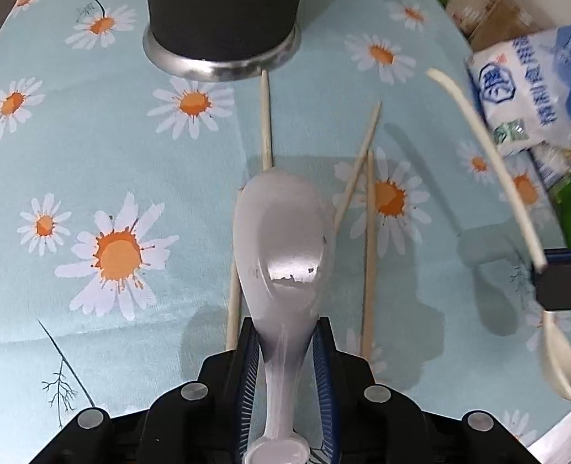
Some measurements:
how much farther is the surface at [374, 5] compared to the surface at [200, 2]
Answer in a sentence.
Depth difference is 11.5 centimeters.
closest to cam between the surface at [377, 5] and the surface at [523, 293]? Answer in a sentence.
The surface at [523, 293] sits closer.
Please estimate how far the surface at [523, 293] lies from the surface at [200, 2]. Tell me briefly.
Somewhere around 27.6 centimeters.
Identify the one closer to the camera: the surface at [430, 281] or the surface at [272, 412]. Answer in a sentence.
That would be the surface at [272, 412].
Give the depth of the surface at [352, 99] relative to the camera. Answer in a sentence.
That's 22.1 centimeters.
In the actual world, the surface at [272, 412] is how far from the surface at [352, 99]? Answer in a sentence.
I'd say 19.7 centimeters.
